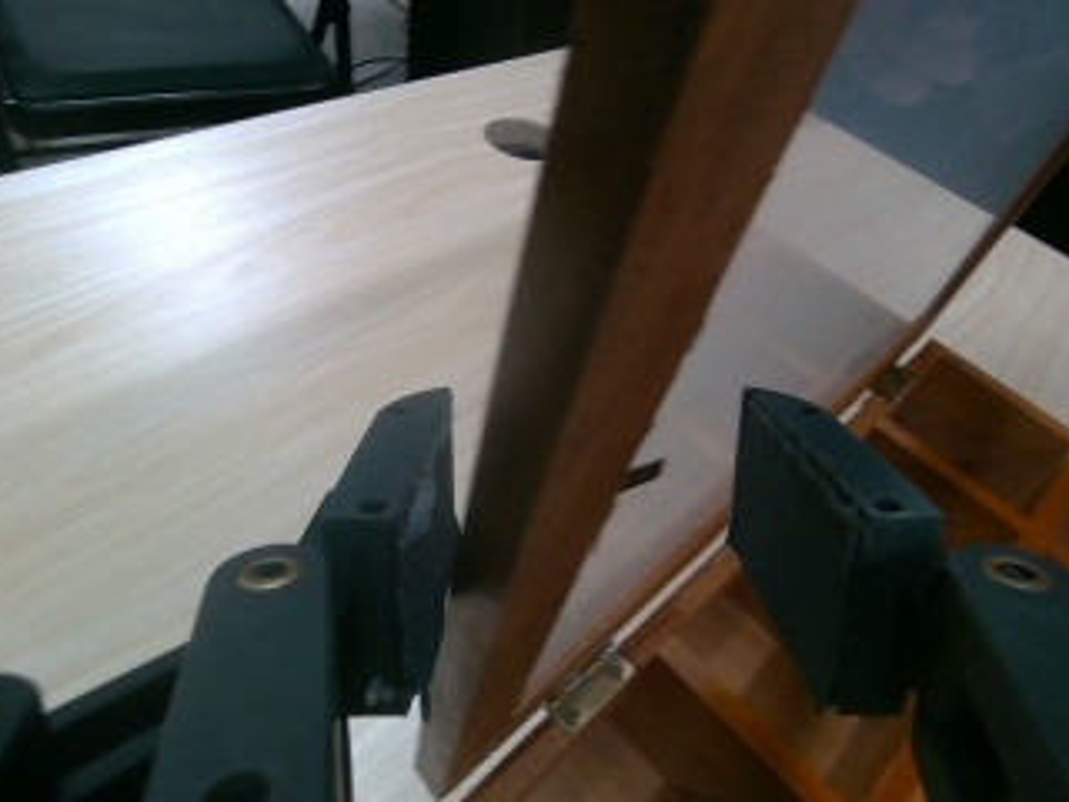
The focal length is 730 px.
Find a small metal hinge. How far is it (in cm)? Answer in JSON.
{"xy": [586, 693], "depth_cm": 17.1}
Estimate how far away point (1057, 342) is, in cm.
41.2
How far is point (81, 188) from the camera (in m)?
0.332
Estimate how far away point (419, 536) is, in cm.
7.9
